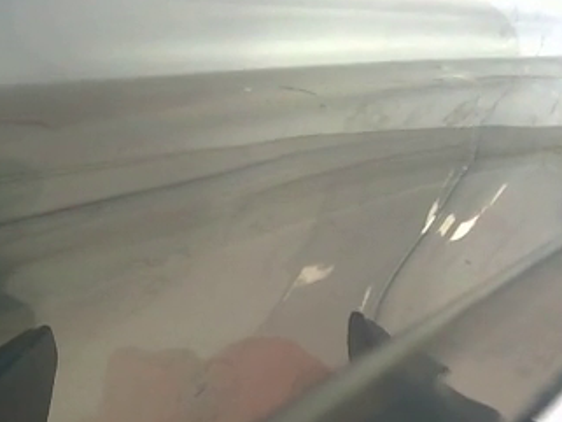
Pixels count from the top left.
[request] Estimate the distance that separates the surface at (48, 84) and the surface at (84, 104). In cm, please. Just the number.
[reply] 1.0
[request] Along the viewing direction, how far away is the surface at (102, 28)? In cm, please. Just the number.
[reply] 12.1
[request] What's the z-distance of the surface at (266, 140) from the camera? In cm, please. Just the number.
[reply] 18.8
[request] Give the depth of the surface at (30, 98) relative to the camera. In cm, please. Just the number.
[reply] 11.6
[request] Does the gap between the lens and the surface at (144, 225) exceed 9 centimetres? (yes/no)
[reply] yes
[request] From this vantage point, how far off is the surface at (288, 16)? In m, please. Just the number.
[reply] 0.162
